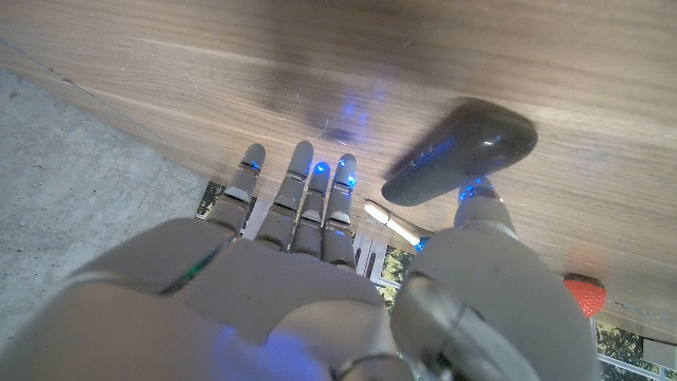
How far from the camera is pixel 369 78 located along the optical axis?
0.126 metres

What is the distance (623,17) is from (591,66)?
1.6 cm

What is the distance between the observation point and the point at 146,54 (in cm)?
18.8

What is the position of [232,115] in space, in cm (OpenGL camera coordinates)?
(-11.1, 7.7, -23.8)

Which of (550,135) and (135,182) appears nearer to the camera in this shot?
(550,135)

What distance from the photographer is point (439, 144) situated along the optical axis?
0.131 meters

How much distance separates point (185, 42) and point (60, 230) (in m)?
0.708

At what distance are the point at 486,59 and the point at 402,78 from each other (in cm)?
3.6

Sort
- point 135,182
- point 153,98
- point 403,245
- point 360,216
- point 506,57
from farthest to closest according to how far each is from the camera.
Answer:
point 135,182 > point 403,245 > point 360,216 > point 153,98 > point 506,57

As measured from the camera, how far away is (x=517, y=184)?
0.543 feet

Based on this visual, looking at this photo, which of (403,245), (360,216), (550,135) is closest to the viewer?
(550,135)

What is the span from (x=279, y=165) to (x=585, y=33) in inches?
12.39

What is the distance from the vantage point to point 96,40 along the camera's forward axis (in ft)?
0.651

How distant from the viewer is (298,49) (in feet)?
0.408

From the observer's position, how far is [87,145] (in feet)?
1.842

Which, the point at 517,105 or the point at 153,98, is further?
the point at 153,98

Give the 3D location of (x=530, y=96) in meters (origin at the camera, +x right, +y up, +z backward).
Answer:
(0.080, 0.040, -0.101)

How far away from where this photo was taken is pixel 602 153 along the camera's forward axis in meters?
0.114

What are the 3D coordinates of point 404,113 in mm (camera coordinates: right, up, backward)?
(37, 47, -141)

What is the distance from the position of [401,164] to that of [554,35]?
127 mm

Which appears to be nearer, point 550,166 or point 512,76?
point 512,76

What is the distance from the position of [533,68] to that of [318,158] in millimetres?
193

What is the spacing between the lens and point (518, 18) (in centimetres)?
7.7
